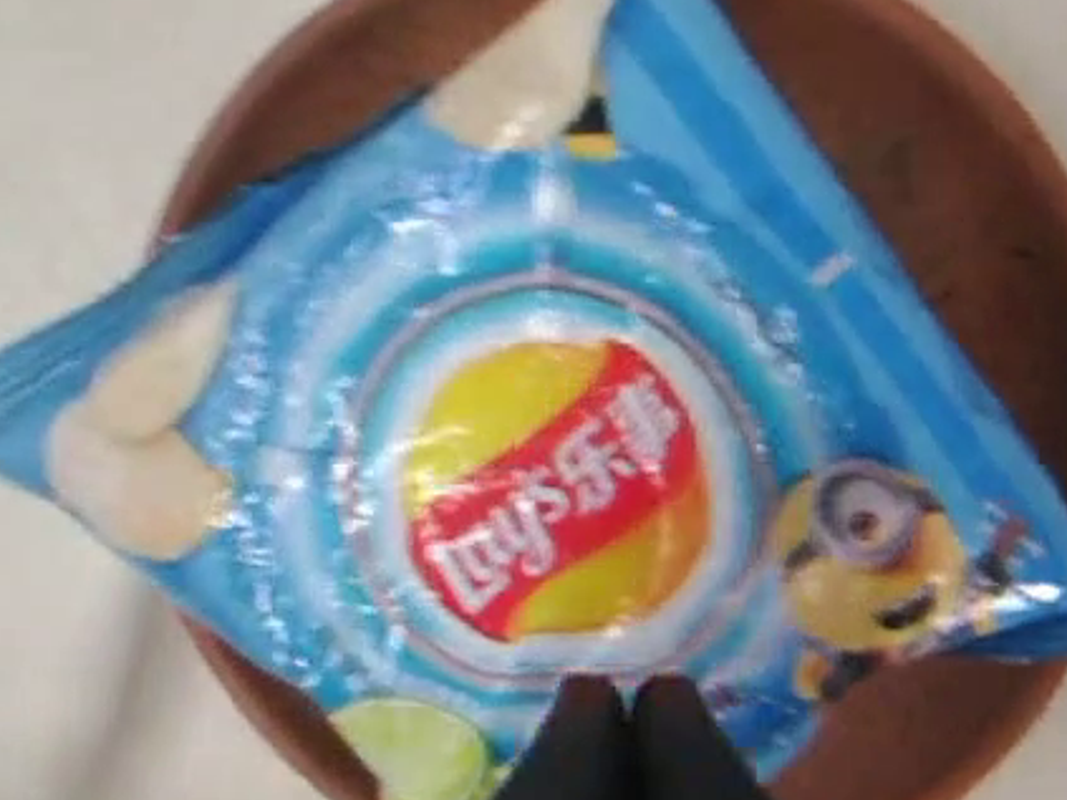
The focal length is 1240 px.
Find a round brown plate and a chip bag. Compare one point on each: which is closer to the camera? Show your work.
Round brown plate: at (952, 165), depth ≈ 18.6 cm
Chip bag: at (553, 379), depth ≈ 15.4 cm
Compare the depths: 15.4 < 18.6
Closer: chip bag
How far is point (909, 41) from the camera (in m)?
0.181
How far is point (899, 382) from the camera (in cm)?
14.7
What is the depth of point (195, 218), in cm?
19.2
